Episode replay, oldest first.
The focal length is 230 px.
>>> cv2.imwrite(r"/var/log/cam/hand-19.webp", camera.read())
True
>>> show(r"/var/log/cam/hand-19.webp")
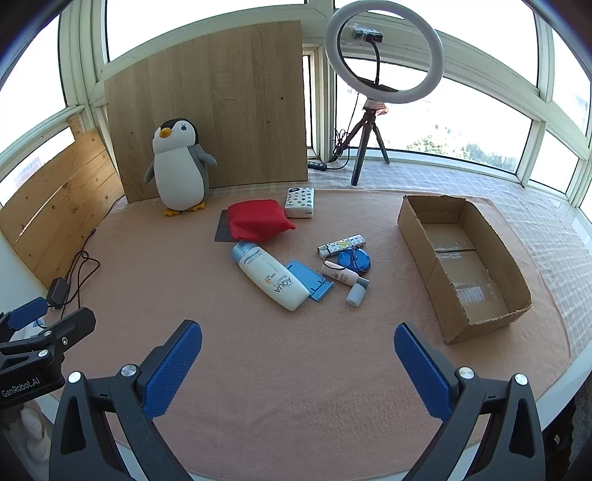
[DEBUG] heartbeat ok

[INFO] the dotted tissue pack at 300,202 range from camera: 42.1cm
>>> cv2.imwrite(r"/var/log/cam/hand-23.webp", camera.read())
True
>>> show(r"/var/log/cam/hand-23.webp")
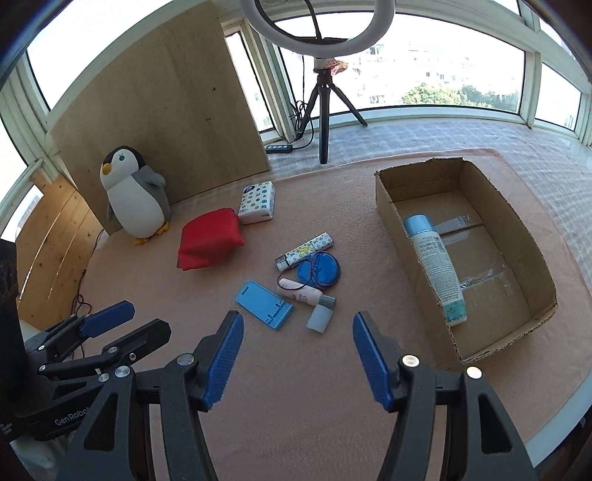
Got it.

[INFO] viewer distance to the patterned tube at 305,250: 30.4cm
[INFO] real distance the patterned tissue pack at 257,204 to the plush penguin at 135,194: 25.5cm
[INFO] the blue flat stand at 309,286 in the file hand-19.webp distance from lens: 32.8cm
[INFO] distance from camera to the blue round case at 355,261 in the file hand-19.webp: 34.1cm
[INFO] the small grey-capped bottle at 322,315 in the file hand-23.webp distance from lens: 25.0cm
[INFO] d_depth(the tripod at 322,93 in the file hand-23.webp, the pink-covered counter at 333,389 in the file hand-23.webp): 14.0cm
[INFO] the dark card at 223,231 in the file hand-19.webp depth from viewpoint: 42.0cm
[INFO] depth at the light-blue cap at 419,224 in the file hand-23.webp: 25.2cm
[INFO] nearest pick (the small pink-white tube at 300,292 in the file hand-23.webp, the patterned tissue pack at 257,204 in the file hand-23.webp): The small pink-white tube
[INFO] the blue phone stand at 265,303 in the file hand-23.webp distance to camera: 28.4cm
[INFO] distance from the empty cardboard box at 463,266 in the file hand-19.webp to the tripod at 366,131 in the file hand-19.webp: 36.2cm
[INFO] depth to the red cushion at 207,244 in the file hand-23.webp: 30.5cm
